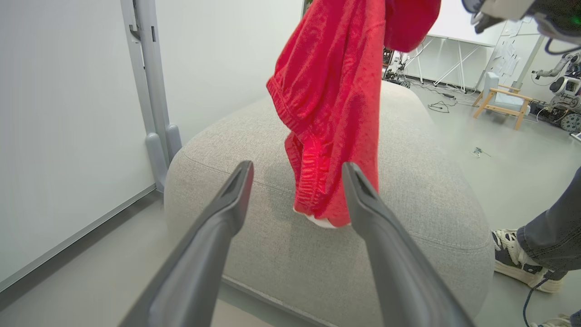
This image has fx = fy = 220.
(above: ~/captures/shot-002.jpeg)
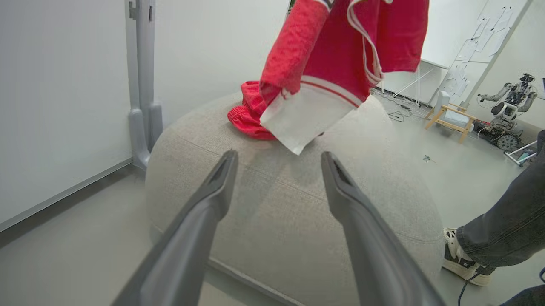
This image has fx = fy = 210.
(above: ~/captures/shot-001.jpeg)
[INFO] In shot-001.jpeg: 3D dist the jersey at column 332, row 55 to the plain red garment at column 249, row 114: 16.3cm
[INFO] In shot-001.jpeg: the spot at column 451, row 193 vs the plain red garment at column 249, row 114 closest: the plain red garment at column 249, row 114
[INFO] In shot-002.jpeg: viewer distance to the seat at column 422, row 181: 33.2cm
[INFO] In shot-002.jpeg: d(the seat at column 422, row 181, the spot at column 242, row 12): 79.7cm
